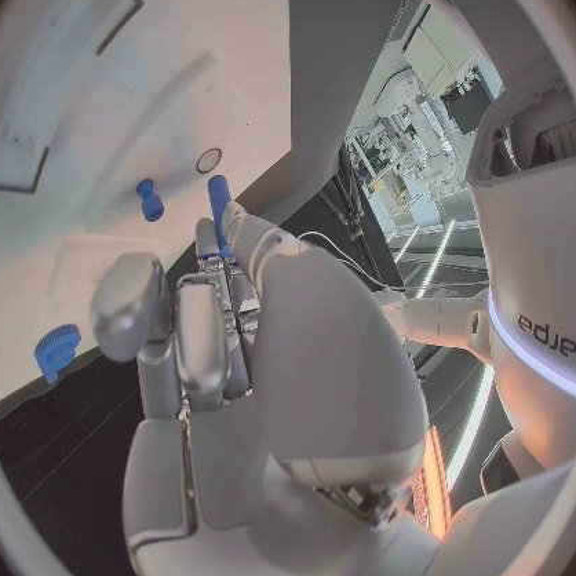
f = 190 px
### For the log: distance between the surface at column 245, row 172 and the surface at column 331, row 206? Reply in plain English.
Straight line: 526 mm.

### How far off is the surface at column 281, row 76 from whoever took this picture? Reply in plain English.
I'd estimate 100 mm.

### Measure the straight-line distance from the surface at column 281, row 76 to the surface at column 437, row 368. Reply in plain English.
Looks like 3848 mm.

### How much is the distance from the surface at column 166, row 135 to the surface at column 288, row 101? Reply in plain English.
It comes to 108 mm.

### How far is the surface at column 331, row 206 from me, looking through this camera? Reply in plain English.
Roughly 647 mm from the viewpoint.

